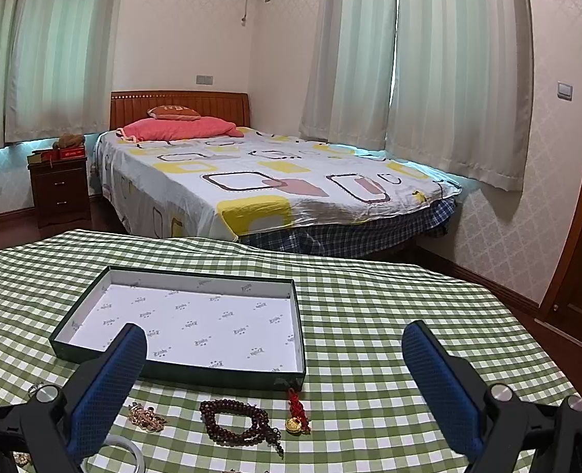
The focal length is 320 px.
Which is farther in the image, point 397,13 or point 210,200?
point 397,13

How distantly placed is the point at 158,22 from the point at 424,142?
238.8cm

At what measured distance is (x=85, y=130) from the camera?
78.92 inches

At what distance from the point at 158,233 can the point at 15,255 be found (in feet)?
1.84

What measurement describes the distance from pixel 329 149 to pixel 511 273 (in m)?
1.38

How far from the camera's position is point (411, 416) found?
31.1cm

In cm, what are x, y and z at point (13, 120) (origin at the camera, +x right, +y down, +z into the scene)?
(-202.4, -87.2, 152.3)

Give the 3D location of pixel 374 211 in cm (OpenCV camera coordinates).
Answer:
(30.8, -9.3, 113.5)

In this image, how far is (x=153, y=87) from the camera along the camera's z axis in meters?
2.36

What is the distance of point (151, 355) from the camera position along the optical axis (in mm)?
363

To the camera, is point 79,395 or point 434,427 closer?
point 79,395

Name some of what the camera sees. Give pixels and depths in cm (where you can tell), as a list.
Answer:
- shallow dark box (184, 374): 32.2 cm
- dark bead bracelet (241, 423)
- red charm (296, 414): 30.2 cm

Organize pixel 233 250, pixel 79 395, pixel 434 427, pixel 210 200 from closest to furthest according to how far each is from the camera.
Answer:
1. pixel 79 395
2. pixel 434 427
3. pixel 233 250
4. pixel 210 200

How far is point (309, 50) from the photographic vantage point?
2.27 meters

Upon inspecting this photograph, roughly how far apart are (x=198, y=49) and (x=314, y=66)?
1193 mm

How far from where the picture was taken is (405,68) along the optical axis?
1.63 metres

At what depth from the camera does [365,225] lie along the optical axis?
1117 millimetres

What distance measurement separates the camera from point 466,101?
139.5cm
